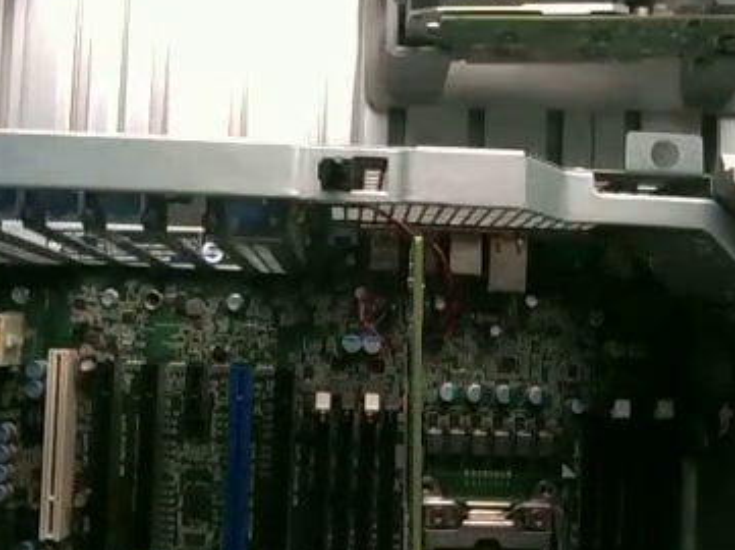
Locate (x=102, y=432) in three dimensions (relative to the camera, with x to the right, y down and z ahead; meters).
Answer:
(-0.123, 0.073, 0.368)

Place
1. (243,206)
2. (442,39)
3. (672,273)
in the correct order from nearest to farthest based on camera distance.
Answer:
(243,206), (672,273), (442,39)

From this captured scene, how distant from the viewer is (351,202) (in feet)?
0.780

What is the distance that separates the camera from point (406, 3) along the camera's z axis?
37.2cm

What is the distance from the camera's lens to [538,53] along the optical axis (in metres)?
0.376

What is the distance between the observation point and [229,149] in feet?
0.765

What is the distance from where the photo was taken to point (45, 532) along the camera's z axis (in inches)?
13.76

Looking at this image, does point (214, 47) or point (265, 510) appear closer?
point (265, 510)

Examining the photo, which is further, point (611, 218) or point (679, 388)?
point (679, 388)

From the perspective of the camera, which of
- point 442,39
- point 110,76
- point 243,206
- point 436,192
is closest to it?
point 436,192

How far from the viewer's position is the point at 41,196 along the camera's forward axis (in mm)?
264

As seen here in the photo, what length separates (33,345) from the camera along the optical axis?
1.227ft

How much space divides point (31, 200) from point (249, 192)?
0.275 ft

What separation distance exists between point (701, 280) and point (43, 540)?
301 millimetres

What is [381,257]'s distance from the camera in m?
0.368

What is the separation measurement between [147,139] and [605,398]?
9.63 inches

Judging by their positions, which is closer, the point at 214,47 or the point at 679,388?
the point at 679,388

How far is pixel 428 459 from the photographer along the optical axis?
370 millimetres

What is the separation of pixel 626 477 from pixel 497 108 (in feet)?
0.629

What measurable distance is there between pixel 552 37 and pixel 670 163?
4.73 inches

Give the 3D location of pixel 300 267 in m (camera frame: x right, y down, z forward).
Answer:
(-0.030, -0.003, 0.359)

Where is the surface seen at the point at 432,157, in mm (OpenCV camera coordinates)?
(19, -33, 234)

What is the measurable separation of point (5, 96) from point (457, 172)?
0.274 meters
